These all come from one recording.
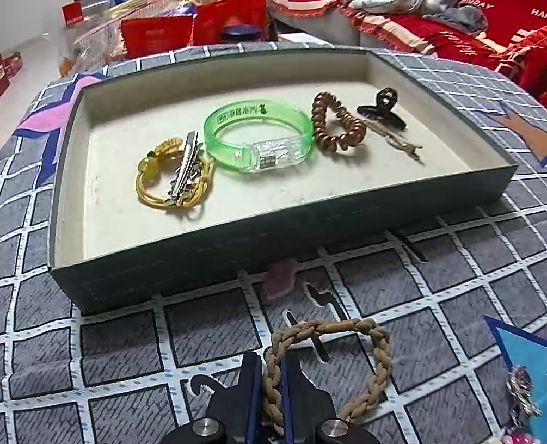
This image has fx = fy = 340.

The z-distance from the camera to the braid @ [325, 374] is 12.7 centimeters.
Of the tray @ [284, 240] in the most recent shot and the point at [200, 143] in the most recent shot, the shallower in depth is the tray @ [284, 240] in the most recent shot.
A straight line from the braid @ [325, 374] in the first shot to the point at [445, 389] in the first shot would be 5.7 centimeters long.
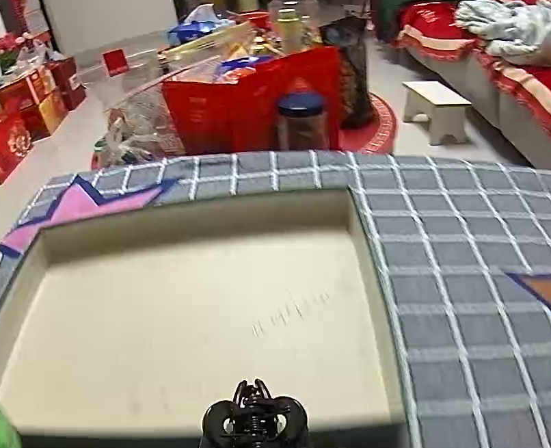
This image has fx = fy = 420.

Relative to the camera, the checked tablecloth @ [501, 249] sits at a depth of 32.9 centimeters.
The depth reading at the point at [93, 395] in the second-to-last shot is 11.3 centimeters.
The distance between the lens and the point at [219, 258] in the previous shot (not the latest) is 14.8 centimeters.
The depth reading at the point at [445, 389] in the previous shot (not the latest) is 12.2 centimeters.
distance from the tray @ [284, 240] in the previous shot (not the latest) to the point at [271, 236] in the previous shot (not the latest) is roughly 0.9 centimeters
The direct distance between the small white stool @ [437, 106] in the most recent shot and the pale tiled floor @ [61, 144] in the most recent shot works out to 191.0 centimeters.
